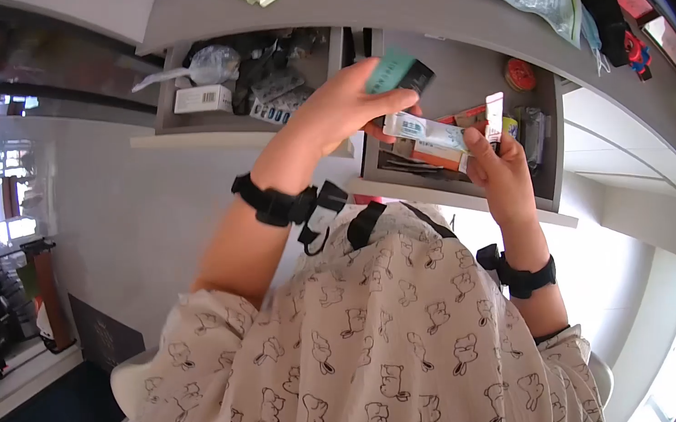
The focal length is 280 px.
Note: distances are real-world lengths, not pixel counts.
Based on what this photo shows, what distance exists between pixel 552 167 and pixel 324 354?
17.69 inches

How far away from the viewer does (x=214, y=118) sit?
46.3 cm

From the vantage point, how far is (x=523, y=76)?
393 mm

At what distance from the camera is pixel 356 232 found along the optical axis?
36.5 cm

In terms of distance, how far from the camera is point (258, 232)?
0.864ft

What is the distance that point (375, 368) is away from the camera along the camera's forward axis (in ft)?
0.542

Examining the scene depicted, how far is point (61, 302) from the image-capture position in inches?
59.82

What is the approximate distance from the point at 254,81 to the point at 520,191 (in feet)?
1.484

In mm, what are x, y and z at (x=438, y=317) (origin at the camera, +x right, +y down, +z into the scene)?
(90, 90, 220)

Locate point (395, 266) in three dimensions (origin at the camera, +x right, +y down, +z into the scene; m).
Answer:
(0.056, 0.052, 0.261)

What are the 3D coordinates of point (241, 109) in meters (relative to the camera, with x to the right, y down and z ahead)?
(-0.173, -0.189, 0.470)

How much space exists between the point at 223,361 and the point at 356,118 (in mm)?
232

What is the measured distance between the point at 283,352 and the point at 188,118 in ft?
1.475

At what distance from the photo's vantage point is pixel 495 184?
0.256 meters

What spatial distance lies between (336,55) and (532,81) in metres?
0.367

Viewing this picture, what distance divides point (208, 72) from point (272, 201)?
317 mm

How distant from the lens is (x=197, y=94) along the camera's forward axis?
0.424 metres

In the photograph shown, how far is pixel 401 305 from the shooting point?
23.2cm
